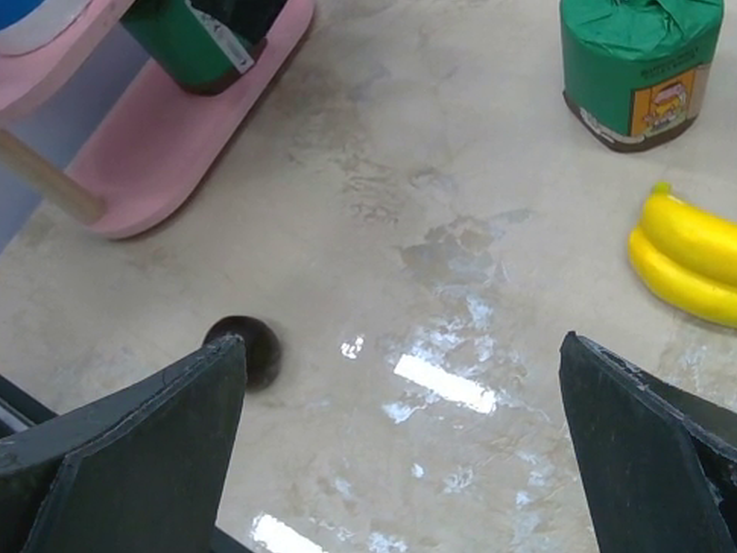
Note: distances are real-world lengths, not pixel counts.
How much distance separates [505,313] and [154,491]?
39.2cm

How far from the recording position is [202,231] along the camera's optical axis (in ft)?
2.047

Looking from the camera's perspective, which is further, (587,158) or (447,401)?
(587,158)

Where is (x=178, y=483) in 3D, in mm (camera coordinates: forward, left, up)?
(109, 34, -37)

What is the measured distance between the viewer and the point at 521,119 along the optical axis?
543mm

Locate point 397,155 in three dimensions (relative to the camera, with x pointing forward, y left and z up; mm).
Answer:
(577, -28, 117)

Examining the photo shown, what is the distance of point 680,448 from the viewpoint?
80 mm

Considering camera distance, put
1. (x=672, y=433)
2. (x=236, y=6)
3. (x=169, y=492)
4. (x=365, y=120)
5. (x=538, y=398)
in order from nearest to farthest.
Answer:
1. (x=672, y=433)
2. (x=169, y=492)
3. (x=538, y=398)
4. (x=236, y=6)
5. (x=365, y=120)

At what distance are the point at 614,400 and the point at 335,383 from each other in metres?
0.396

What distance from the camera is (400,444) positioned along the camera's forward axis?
17.63 inches

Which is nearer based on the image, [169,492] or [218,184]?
[169,492]

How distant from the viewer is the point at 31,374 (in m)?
0.622

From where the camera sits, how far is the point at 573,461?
0.398 metres

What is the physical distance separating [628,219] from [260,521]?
37.1 cm

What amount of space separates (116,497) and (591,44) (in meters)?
0.432

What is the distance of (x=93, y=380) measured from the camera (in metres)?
0.586

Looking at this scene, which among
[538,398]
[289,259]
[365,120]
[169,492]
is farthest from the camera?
[365,120]

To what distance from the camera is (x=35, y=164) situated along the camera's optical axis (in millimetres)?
579

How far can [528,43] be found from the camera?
58.3cm

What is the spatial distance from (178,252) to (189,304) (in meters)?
0.067

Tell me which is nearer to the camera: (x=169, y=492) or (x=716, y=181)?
(x=169, y=492)

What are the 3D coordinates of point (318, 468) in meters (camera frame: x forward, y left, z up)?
(0.464, 0.038, -0.148)

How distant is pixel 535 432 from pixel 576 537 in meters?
0.072
